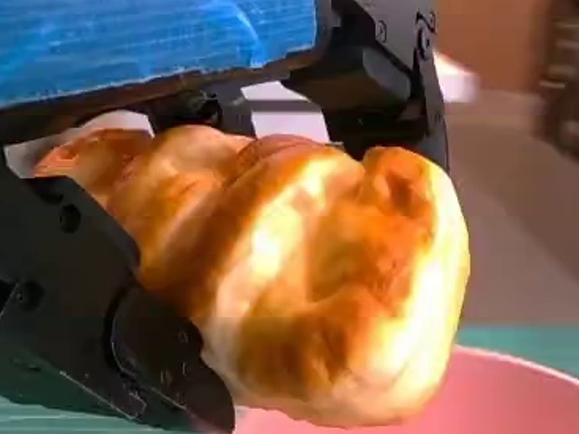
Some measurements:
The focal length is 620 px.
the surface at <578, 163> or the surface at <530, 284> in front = The surface at <530, 284>.
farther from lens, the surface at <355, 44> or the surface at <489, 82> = The surface at <489, 82>.
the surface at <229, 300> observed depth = 0.10m.
